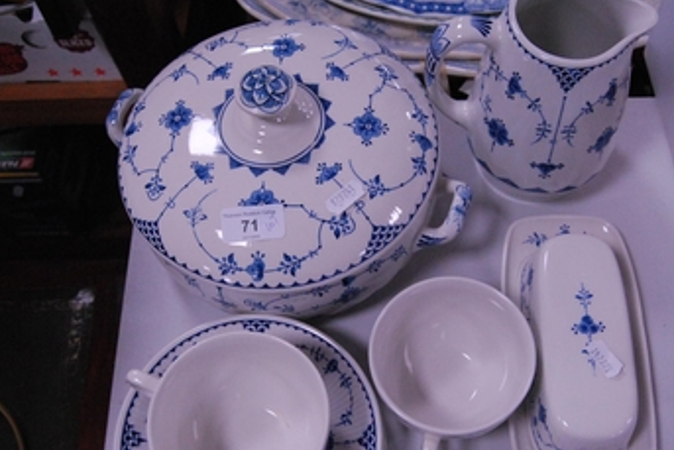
The blue and white tureen is at a depth of 0.599 meters.
The depth of the butter dish tray @ (527,419) is 0.659 meters.
Seen from the camera, the butter dish lid @ (584,344) lies at a depth of 0.638 meters.
The Euclidean distance from the white ceramic jug @ (545,81) to point (305,57) measures 0.153 meters.
From the look of it, the butter dish @ (612,356) is 0.633 meters from the camera.
Between point (633,14) and point (38,48), the object deeper in the scene is point (38,48).
The distance of the blue and white tureen @ (283,168) from the butter dish @ (612,356) is about 0.239 meters.
The distance between the lens and the white ceramic jug is 0.624 meters.
